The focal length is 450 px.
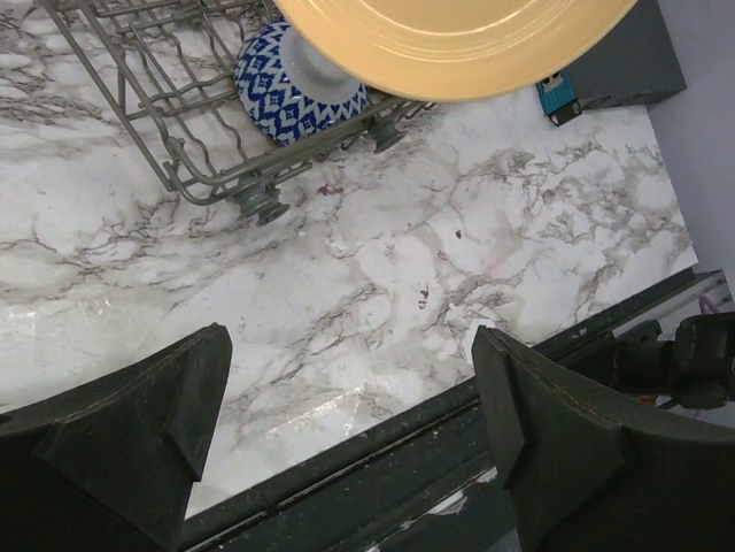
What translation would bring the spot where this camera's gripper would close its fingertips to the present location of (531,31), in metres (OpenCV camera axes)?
(0.084, -0.140, 0.067)

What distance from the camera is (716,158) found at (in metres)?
0.676

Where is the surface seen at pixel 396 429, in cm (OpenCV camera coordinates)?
(2.2, 13.1, 39.8)

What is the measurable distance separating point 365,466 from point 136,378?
1.036 ft

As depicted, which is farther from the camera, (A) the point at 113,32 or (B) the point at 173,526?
(A) the point at 113,32

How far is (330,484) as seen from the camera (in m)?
0.363

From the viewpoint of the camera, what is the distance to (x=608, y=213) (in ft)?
1.976

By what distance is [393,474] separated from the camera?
389 mm

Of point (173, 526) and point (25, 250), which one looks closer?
point (173, 526)

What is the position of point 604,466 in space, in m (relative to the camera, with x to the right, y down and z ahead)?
(0.036, 0.028, 0.068)

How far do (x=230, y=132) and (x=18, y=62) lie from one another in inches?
5.65

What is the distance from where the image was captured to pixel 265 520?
334 mm

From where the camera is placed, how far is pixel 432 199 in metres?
0.460

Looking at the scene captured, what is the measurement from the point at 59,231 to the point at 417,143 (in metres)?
0.324

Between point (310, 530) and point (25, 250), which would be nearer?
point (25, 250)

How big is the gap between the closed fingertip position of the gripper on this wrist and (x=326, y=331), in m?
0.235

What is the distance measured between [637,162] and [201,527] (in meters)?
0.711

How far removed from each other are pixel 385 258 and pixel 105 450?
35.0cm

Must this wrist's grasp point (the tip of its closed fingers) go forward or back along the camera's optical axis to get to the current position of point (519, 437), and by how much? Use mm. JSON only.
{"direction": "back", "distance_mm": 43}

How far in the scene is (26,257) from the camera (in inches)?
11.42

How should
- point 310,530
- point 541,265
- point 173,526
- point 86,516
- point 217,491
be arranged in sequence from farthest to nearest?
point 541,265 → point 310,530 → point 217,491 → point 173,526 → point 86,516

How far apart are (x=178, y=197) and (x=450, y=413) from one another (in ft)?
1.003

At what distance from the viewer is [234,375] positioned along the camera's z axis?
339mm

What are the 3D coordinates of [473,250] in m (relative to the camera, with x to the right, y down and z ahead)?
(0.108, -0.033, 0.475)

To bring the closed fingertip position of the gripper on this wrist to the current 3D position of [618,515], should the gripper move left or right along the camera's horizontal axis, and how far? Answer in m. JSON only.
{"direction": "right", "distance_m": 0.043}

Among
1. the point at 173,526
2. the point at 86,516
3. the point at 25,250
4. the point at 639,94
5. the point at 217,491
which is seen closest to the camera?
the point at 86,516

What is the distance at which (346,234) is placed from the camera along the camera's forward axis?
15.97 inches
